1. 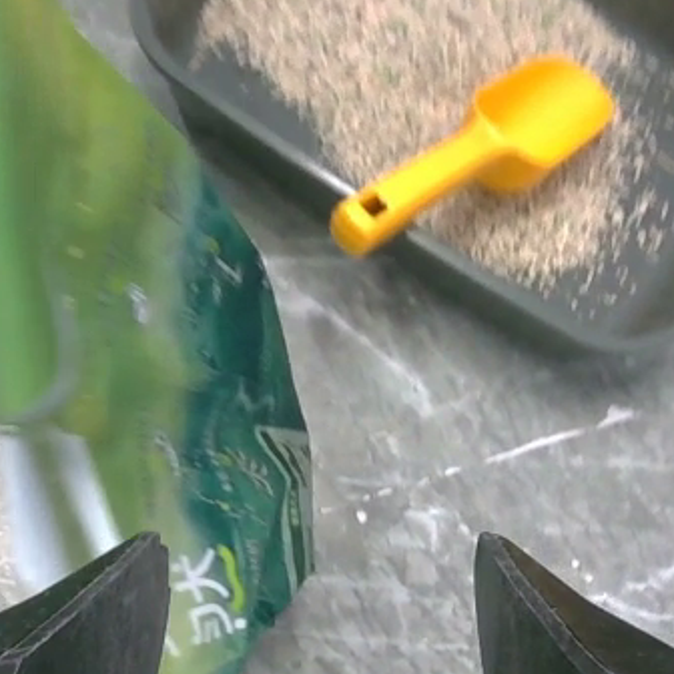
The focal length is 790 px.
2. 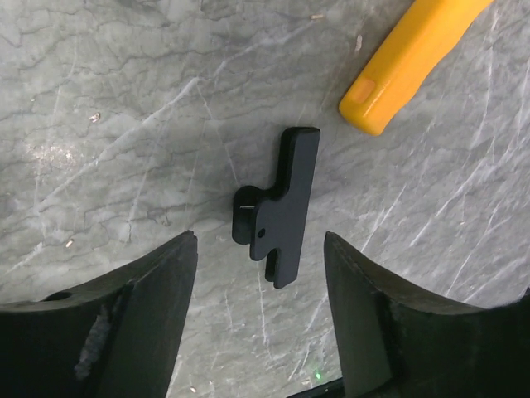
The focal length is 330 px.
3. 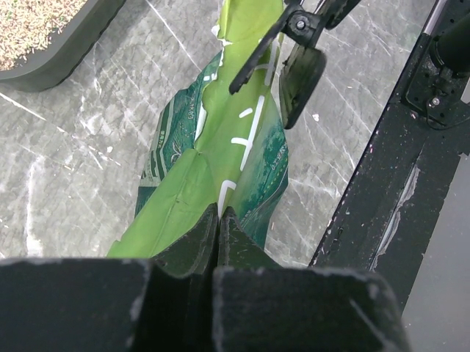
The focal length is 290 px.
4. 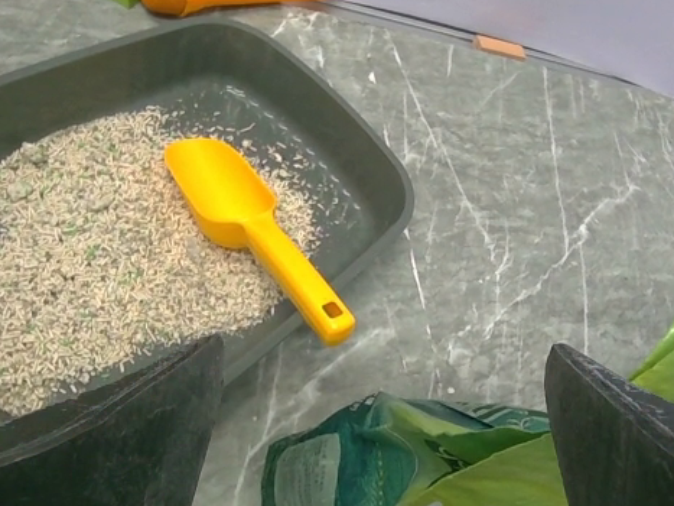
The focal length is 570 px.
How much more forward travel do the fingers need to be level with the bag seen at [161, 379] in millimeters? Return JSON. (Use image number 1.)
{"value_mm": 107}
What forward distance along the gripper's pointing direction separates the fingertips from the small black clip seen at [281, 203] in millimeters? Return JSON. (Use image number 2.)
{"value_mm": 27}
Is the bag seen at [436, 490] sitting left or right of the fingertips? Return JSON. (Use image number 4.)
{"value": "right"}
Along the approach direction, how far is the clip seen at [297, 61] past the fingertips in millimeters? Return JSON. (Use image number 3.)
{"value_mm": 20}
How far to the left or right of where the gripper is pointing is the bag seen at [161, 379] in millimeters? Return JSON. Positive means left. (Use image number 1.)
{"left_mm": 57}
